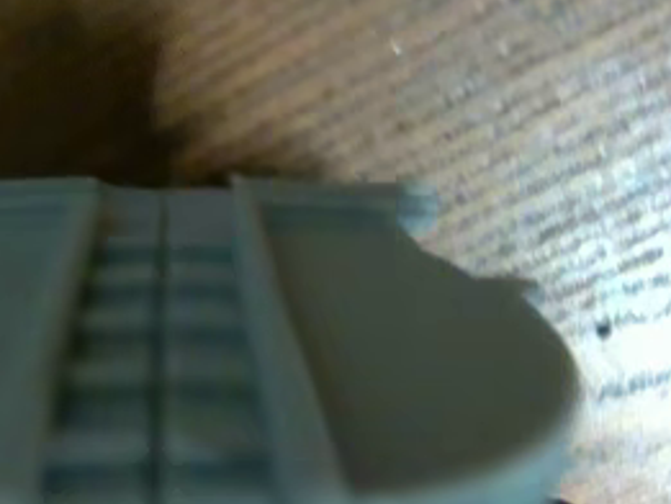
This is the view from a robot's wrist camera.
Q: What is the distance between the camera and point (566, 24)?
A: 10.1 centimeters
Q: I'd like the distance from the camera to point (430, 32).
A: 9.8 centimeters
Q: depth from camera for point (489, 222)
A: 10.8 centimeters
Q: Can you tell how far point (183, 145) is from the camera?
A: 9.7 centimeters
